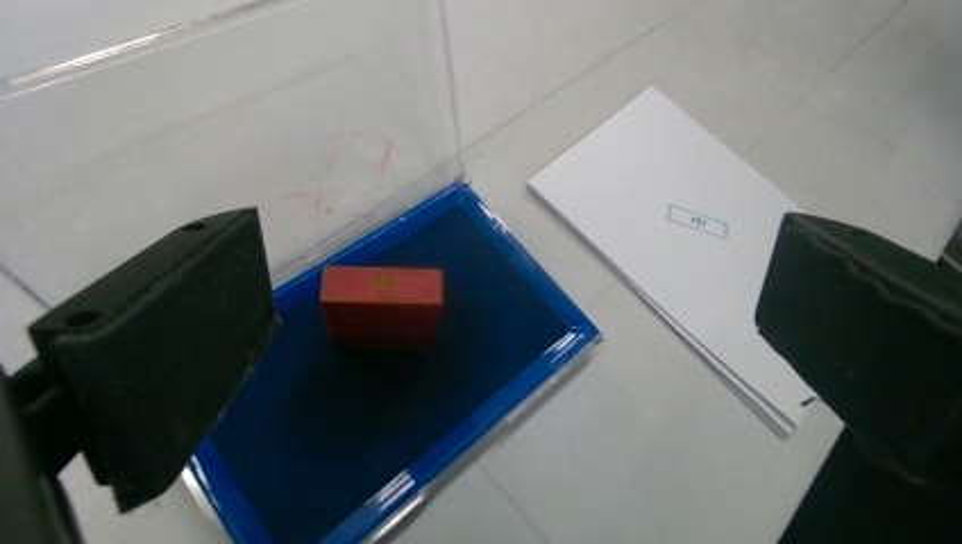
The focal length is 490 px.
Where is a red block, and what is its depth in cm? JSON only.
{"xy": [382, 302], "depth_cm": 14.1}
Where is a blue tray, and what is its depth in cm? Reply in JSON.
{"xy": [346, 425], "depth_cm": 15.5}
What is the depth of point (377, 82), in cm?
23.8
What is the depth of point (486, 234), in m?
0.195
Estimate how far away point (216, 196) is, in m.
0.196
